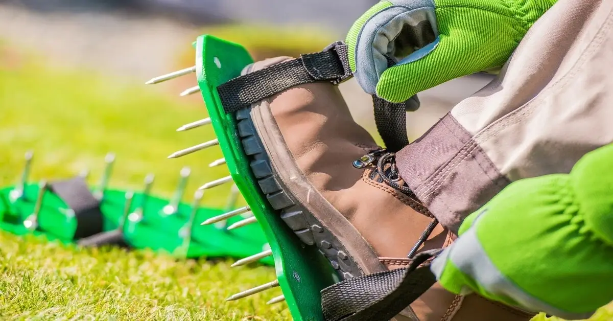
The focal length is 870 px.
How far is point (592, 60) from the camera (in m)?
0.669
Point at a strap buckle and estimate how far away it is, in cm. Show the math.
Position in the image: (343, 59)
Opposite edges: (336, 41), (344, 80)
Size in the image = √((344 − 336)² + (80 − 41)²) = 40 px
Physical size ≈ 3.8 cm
Depth = focal length × physical size ÷ size in the image = 870 × 3.8 ÷ 40 = 82.7 cm
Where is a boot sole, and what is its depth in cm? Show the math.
Position in the image: (296, 207)
Opposite edges: (236, 113), (356, 275)
Size in the image = √((356 − 236)² + (275 − 113)²) = 202 px
Physical size ≈ 17.9 cm
Depth = focal length × physical size ÷ size in the image = 870 × 17.9 ÷ 202 = 77.1 cm
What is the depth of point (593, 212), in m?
0.590
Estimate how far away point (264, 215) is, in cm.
77.0
